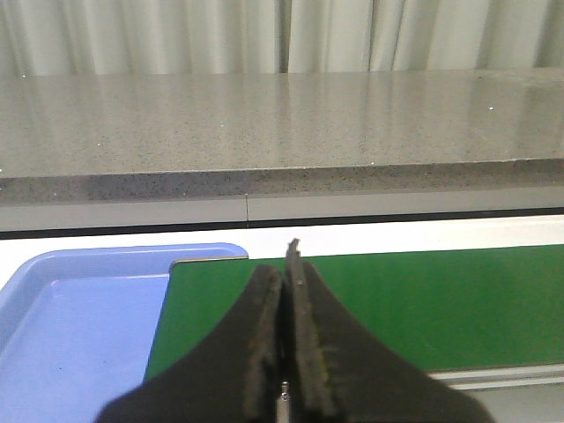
Compared to the spot at x=73, y=300, how much farther from the lens is the spot at x=318, y=182?
A: 11.8 centimetres
B: 6.6 centimetres
C: 21.1 centimetres
D: 37.8 centimetres
A

Find the distance between the spot at x=477, y=382 and the camera.
A: 20.9 centimetres
B: 78.3 centimetres
C: 50.4 centimetres
D: 32.5 centimetres
D

how much farther is the spot at x=137, y=42 compared to the spot at x=375, y=233
A: 243.3 centimetres
B: 54.5 centimetres
C: 115.1 centimetres
B

Guess how far the spot at x=7, y=318 is from the lens.
A: 28.9 centimetres
B: 19.1 centimetres
C: 43.6 centimetres
D: 65.8 centimetres
C

Need depth of the spot at x=512, y=241 from the camera.
A: 28.1 centimetres
B: 13.5 centimetres
C: 58.5 centimetres
D: 6.5 centimetres
C

